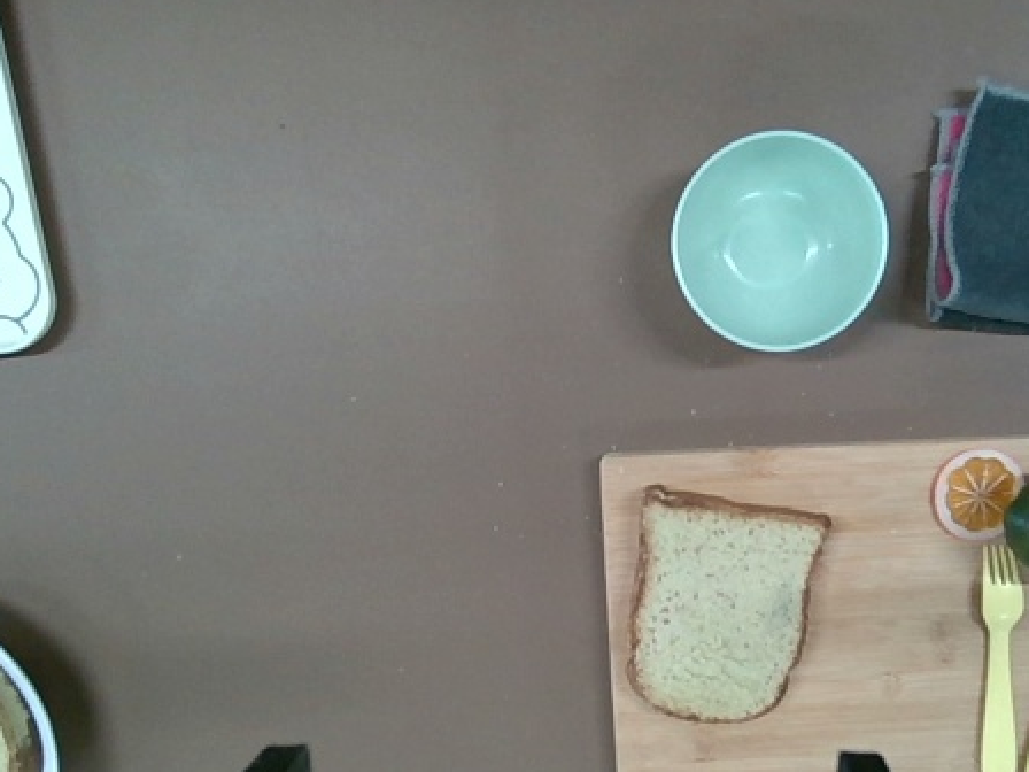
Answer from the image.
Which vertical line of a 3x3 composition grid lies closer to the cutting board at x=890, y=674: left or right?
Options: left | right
right
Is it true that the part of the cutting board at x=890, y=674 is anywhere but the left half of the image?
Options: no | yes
yes
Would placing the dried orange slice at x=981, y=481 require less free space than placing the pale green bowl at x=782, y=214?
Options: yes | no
yes
